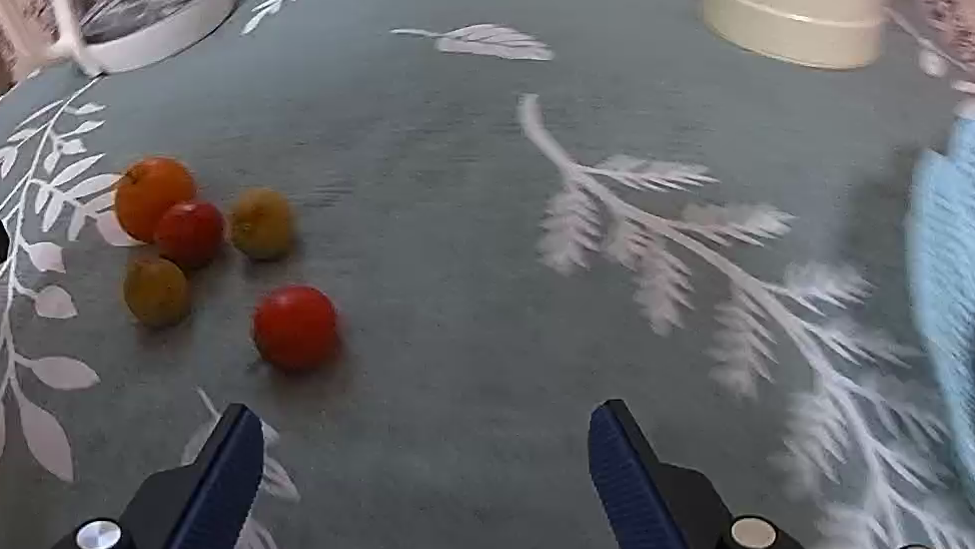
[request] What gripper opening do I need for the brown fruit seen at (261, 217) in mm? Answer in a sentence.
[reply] I'd say 26 millimetres.
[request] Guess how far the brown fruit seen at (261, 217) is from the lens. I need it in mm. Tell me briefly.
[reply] Estimated at 232 millimetres.
